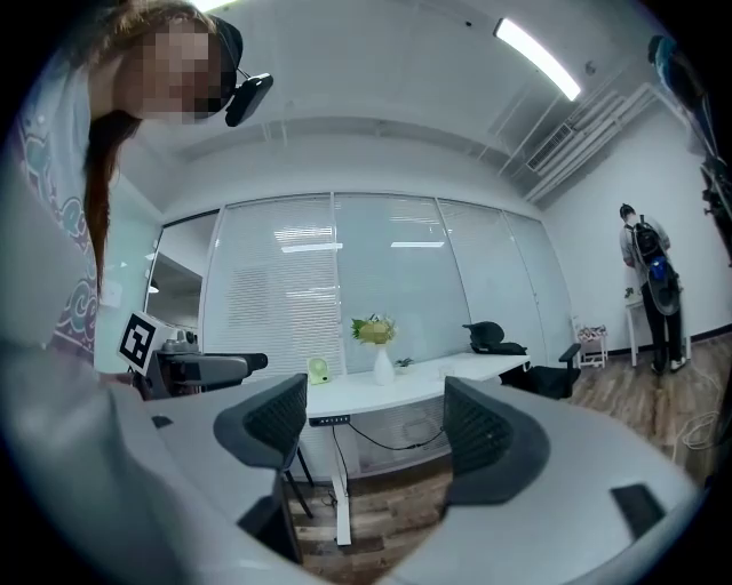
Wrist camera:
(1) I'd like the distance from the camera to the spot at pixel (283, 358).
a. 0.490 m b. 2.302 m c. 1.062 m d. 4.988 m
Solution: c
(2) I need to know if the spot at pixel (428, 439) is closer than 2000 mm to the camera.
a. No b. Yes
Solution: b
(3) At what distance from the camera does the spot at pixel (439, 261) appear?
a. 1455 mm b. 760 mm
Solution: a
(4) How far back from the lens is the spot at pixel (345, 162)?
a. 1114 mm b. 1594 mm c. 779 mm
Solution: b
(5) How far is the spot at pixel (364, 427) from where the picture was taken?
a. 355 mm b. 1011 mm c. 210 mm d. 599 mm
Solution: b
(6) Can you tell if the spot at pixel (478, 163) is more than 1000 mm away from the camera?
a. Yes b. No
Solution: a
